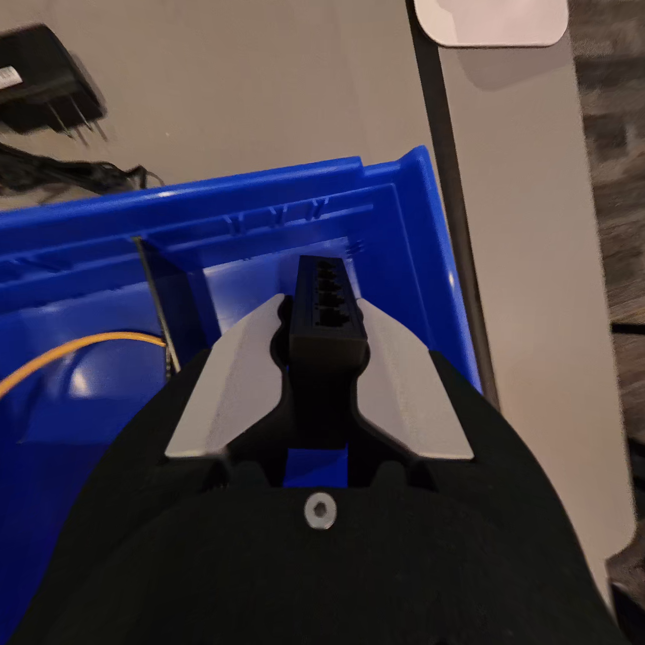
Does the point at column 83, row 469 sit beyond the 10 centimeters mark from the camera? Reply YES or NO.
YES
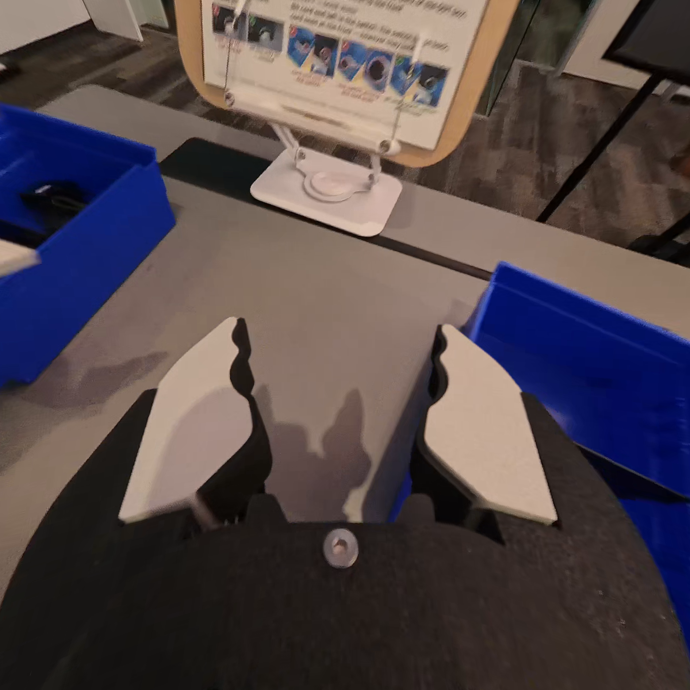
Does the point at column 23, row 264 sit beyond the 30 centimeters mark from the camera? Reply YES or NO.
NO
